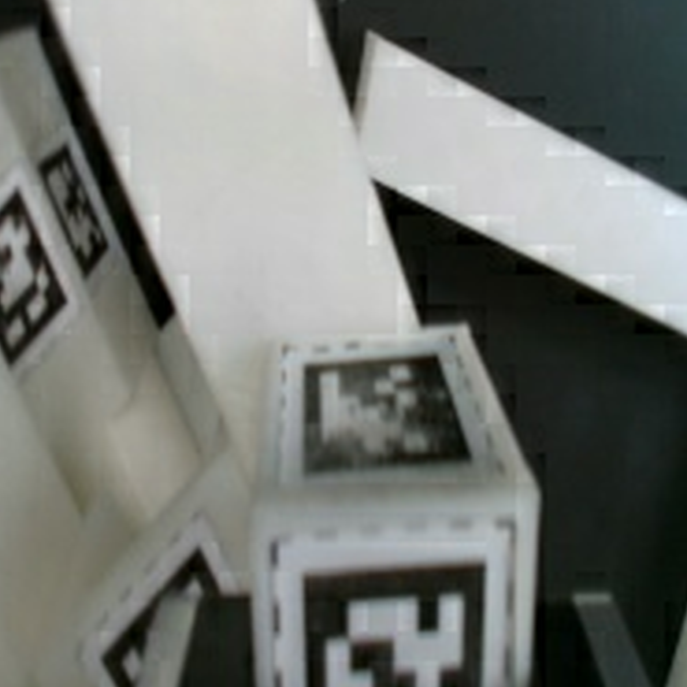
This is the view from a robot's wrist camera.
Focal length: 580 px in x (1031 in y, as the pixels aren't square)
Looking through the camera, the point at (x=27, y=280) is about 15.3 centimeters away.
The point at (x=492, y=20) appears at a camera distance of 17.9 centimeters.
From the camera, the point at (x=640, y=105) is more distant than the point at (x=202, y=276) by 9.3 centimeters.
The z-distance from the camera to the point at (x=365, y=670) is 6.6 centimeters.
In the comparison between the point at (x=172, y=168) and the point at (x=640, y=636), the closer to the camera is the point at (x=172, y=168).
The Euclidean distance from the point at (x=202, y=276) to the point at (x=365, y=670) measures 4.6 centimeters.
